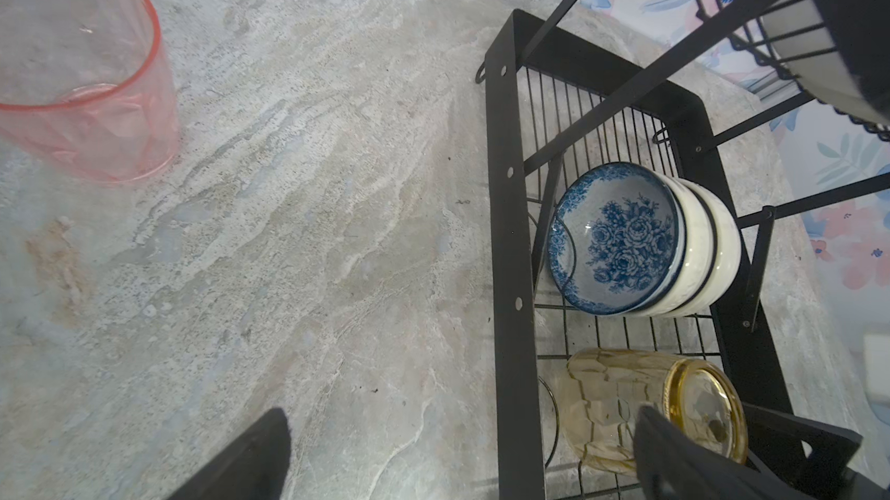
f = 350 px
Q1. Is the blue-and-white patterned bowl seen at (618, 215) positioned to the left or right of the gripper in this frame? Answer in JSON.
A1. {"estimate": "right"}

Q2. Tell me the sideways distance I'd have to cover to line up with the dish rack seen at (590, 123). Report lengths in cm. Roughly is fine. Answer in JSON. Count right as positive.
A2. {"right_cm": 8}

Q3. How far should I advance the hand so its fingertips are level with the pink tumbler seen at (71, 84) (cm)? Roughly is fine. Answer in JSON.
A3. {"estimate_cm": 17}

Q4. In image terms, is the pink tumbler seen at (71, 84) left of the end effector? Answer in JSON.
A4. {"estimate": true}

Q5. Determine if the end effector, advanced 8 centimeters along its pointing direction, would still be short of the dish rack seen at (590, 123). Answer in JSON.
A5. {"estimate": true}

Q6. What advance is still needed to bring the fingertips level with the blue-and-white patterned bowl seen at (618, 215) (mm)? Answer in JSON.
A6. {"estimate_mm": 225}

